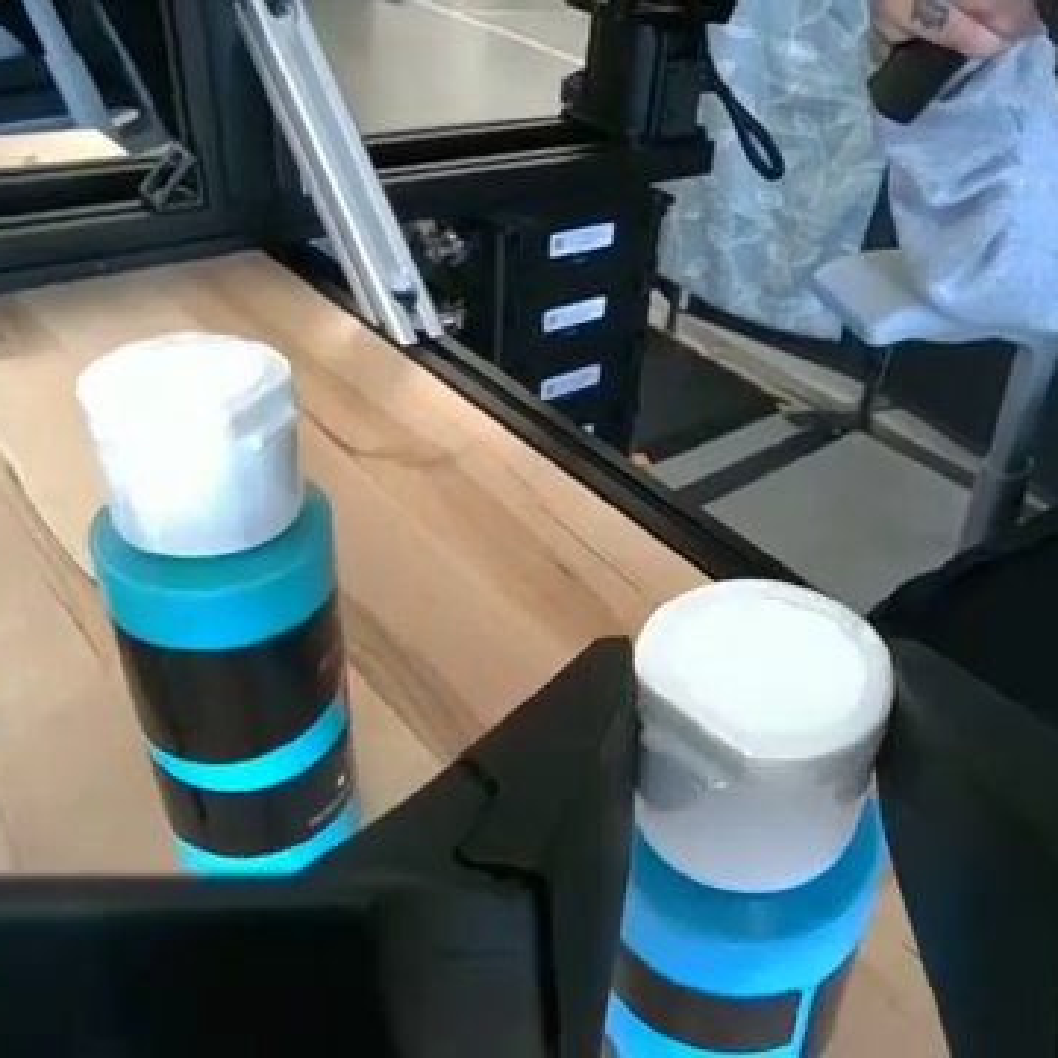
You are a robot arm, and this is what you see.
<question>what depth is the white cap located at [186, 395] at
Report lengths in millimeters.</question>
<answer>125mm.</answer>
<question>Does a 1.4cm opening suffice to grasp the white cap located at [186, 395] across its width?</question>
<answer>No.</answer>
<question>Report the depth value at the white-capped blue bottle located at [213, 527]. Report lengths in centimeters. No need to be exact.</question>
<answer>13cm.</answer>
